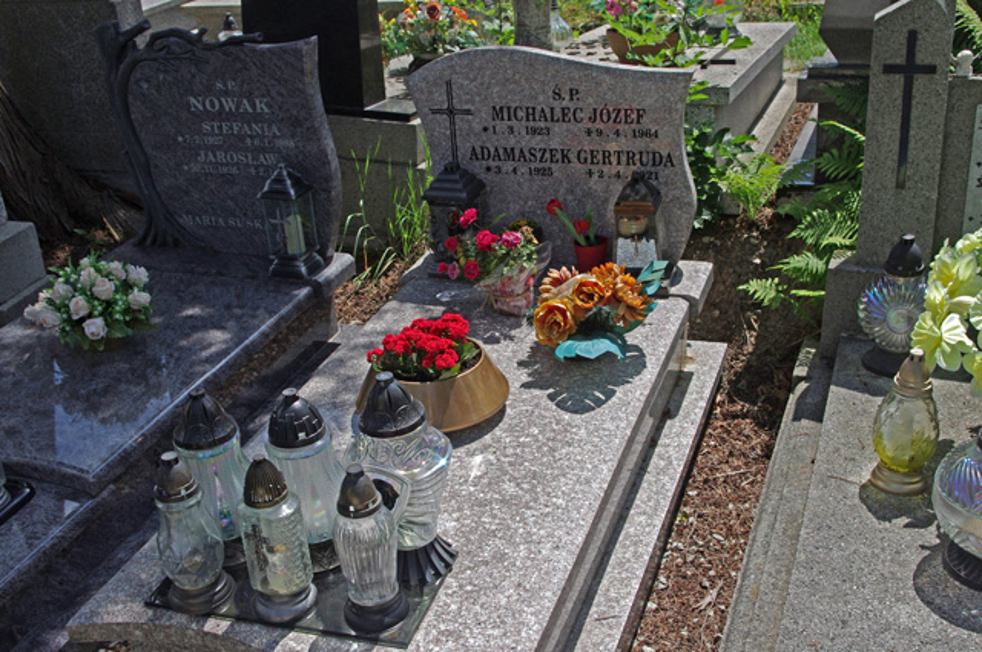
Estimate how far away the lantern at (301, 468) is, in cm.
185.5
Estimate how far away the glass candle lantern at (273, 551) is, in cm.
188.2
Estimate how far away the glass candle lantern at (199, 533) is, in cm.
178.1
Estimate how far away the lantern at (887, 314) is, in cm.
234.5
